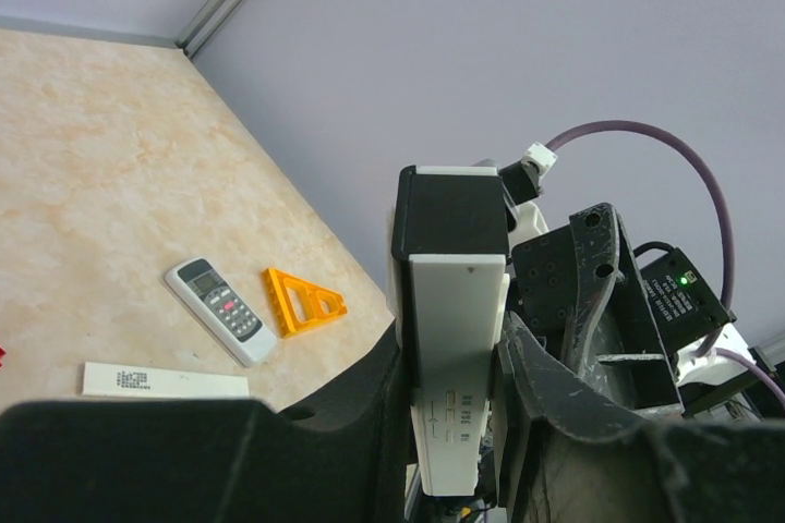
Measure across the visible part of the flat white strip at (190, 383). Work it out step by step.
Actual size ≈ 14.8 cm
Edge pixels: (83, 378), (248, 386)
Size in the image = √((248 − 83)² + (386 − 378)²) = 165 px
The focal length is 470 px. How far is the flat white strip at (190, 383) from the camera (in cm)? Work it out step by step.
Distance = focal length × actual size ÷ size in the image = 470 × 14.8 ÷ 165 = 42.2 cm
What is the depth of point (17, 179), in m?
0.427
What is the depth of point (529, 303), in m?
0.246
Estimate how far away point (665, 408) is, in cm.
20.1
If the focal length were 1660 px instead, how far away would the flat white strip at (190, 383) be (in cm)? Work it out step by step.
Distance = focal length × actual size ÷ size in the image = 1660 × 14.8 ÷ 165 = 148.9 cm
